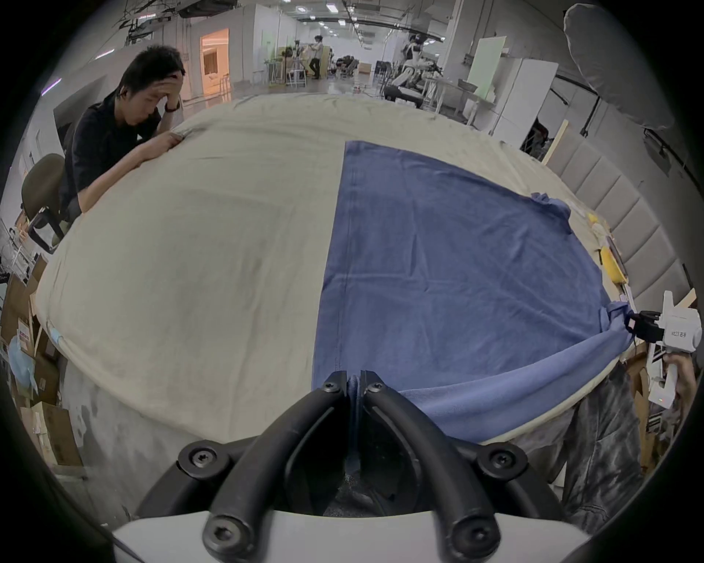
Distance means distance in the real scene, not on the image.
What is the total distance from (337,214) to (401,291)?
0.353 feet

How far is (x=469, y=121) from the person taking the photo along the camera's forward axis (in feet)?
8.61

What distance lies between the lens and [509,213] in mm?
292

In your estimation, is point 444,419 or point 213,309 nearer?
point 444,419

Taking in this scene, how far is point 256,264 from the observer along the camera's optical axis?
173 mm

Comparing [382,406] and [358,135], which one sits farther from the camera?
[358,135]

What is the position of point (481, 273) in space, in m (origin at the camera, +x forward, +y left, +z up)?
(0.208, -0.146, 0.010)

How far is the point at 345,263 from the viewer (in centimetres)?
18.8

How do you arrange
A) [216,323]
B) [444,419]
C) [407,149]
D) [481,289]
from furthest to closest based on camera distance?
[407,149]
[481,289]
[216,323]
[444,419]

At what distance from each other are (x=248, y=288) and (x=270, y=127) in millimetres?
424

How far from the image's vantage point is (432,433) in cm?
5.6

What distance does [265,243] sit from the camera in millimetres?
186

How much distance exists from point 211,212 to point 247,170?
3.91 inches

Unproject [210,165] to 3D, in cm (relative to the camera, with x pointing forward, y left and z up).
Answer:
(26.1, 23.6, 19.5)

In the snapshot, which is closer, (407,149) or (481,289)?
(481,289)

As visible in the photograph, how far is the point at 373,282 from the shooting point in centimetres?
18.4

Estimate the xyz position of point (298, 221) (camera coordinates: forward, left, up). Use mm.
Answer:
(206, 55, 63)

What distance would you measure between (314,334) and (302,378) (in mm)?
34

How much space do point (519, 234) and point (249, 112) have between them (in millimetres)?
770

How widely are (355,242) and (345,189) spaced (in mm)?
90

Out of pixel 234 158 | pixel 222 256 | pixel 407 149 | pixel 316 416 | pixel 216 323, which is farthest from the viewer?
pixel 407 149

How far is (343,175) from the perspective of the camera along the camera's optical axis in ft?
0.86

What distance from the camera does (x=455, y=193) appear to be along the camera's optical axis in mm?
285
